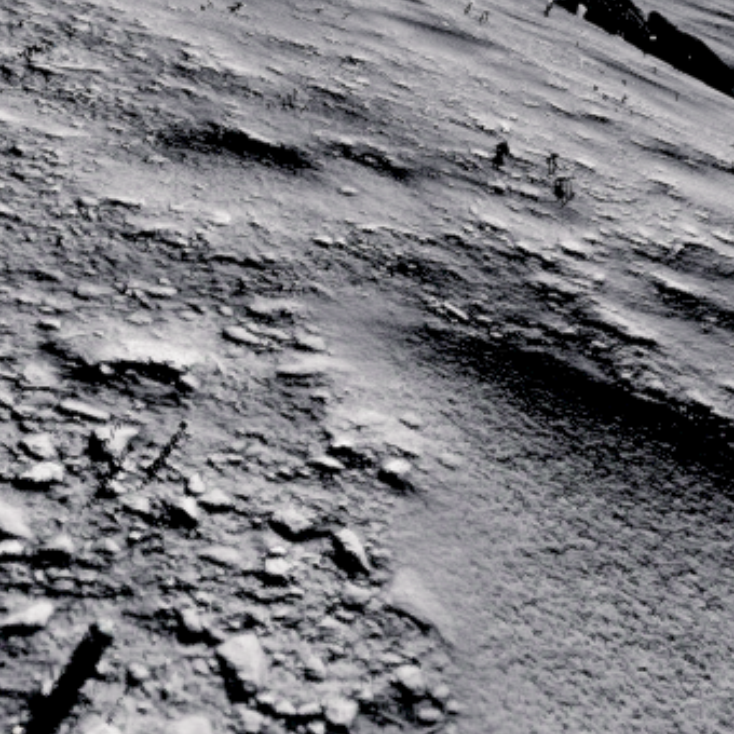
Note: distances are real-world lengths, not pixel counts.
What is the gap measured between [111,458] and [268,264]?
0.66 m

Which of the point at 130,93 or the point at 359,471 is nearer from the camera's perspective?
the point at 359,471

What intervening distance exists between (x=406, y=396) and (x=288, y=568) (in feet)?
1.46

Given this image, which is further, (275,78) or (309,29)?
(309,29)

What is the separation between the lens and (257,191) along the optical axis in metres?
1.82

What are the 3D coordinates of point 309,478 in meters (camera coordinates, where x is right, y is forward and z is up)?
(-0.08, 1.02, -0.16)

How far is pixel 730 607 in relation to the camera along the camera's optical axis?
0.97 m

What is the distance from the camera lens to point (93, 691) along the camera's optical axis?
0.71 metres

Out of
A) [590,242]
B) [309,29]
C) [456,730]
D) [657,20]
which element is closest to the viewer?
[456,730]

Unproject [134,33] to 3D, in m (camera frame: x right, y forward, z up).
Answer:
(-0.86, 2.75, 1.25)

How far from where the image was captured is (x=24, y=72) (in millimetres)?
2126

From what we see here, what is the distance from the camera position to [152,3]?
10.5ft

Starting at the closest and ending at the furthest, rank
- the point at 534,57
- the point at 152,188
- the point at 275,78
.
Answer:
the point at 152,188, the point at 275,78, the point at 534,57

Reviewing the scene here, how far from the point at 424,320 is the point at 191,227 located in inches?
21.9

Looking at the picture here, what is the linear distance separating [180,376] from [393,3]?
15.4 feet

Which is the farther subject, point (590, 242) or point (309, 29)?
point (309, 29)

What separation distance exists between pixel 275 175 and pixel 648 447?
123cm

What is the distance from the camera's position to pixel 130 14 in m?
2.96

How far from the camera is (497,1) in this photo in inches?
307

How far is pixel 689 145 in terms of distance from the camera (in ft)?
12.3

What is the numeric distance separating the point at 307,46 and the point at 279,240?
6.67ft

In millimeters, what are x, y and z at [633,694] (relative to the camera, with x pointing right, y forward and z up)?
(335, 822, -410)

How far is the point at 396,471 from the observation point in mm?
1066
